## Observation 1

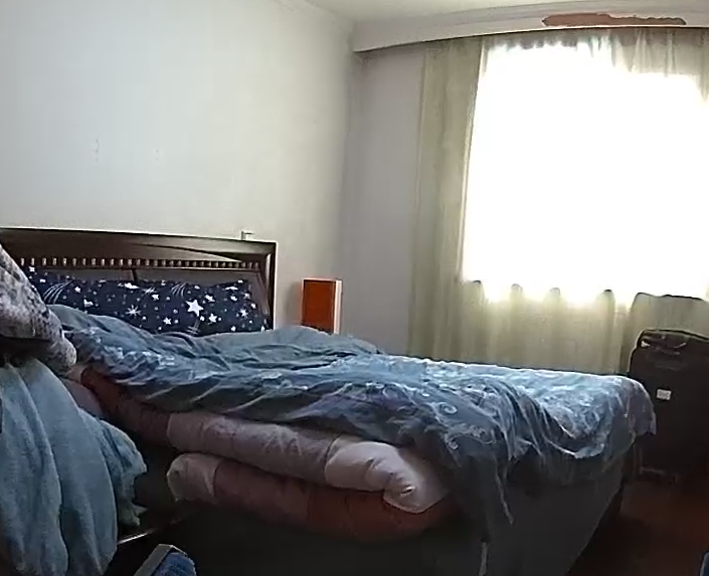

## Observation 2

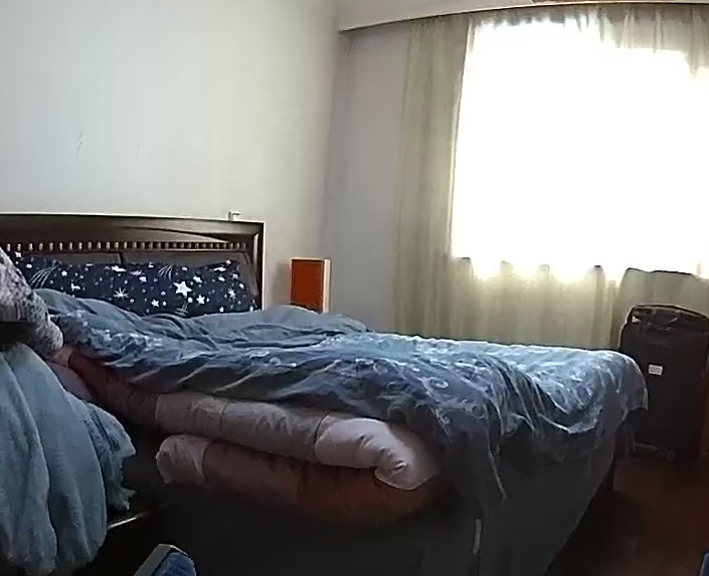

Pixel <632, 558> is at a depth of 1.7 meters.
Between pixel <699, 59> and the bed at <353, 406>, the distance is 3.0 meters.
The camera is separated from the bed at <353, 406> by 0.9 meters.
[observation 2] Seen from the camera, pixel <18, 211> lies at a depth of 2.3 meters.
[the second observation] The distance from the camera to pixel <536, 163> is 3.3 meters.
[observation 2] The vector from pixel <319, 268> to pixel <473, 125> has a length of 1.2 meters.
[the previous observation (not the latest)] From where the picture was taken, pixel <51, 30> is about 2.3 meters away.
